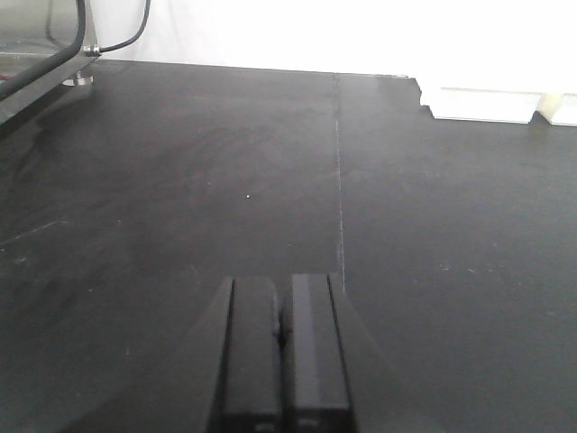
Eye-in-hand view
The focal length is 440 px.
Need depth of the spot at pixel 254,50 from the camera.
31.7 inches
Compute the norm of the vector from the spot at pixel 564,377 to the spot at pixel 83,147.
20.2 inches
Looking at this photo, what's the depth of the spot at pixel 550,338?
12.0 inches
From where the camera stands, is the spot at pixel 564,377 or the spot at pixel 83,147 closer?
the spot at pixel 564,377
Which sits closer to the camera, the spot at pixel 113,293 or the spot at pixel 259,321, in this frame?
the spot at pixel 259,321
Guess how far the spot at pixel 160,120 is from the lens.
23.9 inches
